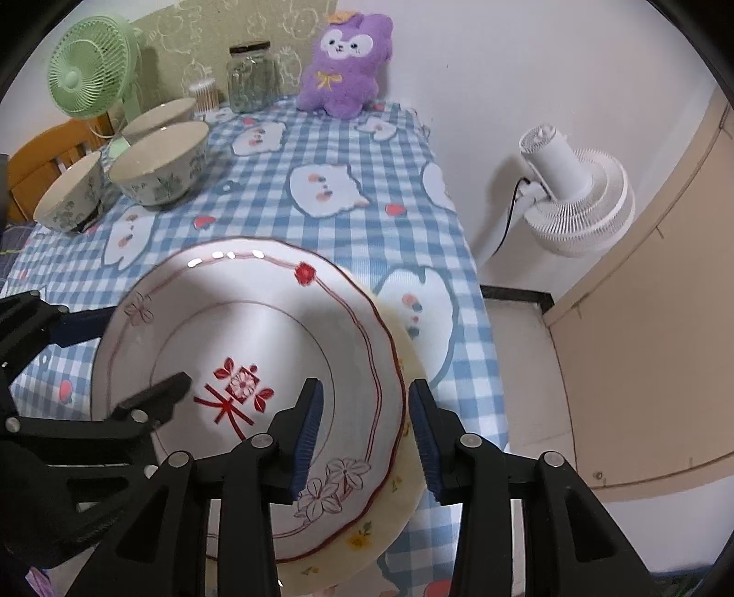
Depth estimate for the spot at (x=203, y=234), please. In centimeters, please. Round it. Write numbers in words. twenty-three centimetres
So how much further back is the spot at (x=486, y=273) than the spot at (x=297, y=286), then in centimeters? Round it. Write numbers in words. eighty-seven centimetres
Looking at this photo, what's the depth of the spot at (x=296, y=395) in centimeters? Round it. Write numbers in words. fifteen centimetres
